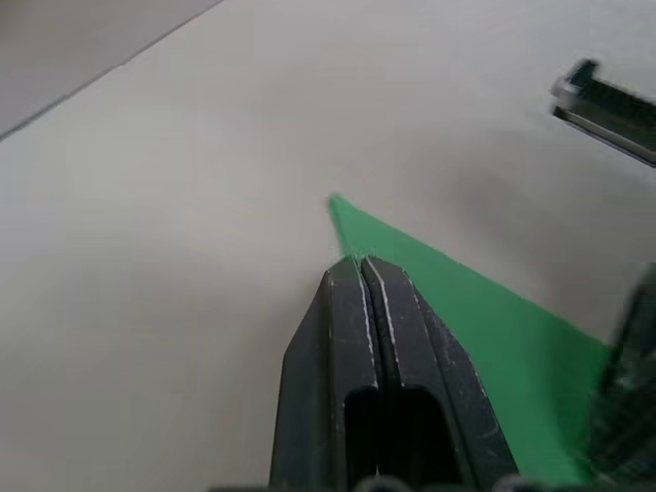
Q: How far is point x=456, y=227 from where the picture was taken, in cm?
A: Roughly 12.0 centimetres
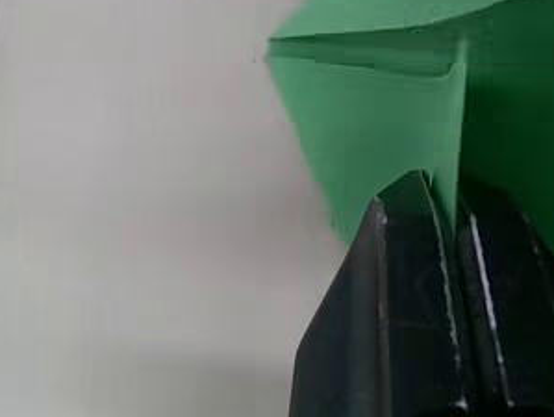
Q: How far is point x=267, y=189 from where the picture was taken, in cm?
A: Roughly 12.9 centimetres
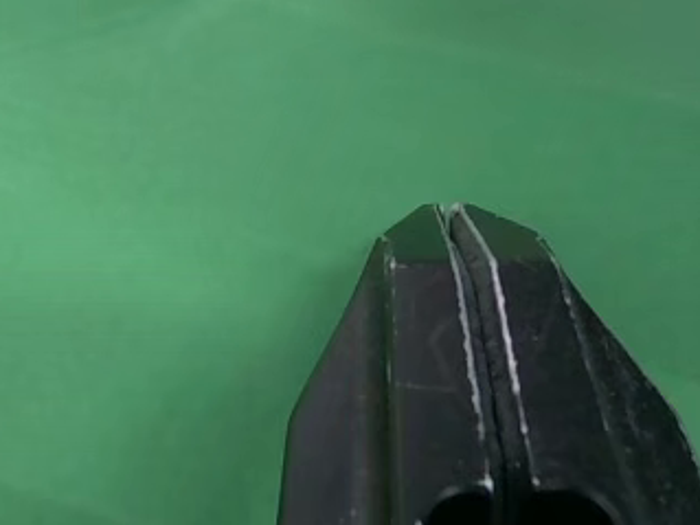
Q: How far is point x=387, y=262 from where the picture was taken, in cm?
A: Roughly 7.9 centimetres
